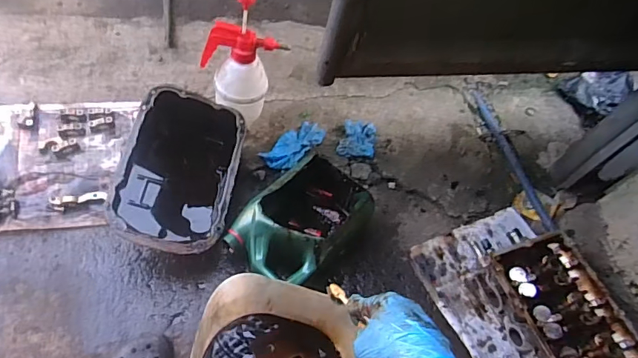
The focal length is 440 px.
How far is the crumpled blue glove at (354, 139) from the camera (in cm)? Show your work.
Opposite edges: (338, 143), (376, 143)
Physical size ≈ 9.6 cm
Size in pixels = 376 - 338 = 38 px
Distance from the camera = focal length * physical size / size in pixels = 440 * 9.6 / 38 = 111.2 cm
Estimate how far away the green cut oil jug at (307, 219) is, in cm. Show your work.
Opposite edges: (249, 271), (347, 174)
Physical size ≈ 28.2 cm
Size in pixels = sqrt((347 - 249)^2 + (271 - 174)^2) = 138 px
Distance from the camera = focal length * physical size / size in pixels = 440 * 28.2 / 138 = 89.9 cm
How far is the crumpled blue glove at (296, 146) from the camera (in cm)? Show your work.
Opposite edges: (267, 167), (318, 125)
Physical size ≈ 15.6 cm
Size in pixels = sqrt((318 - 267)^2 + (167 - 125)^2) = 66 px
Distance from the camera = focal length * physical size / size in pixels = 440 * 15.6 / 66 = 104.0 cm
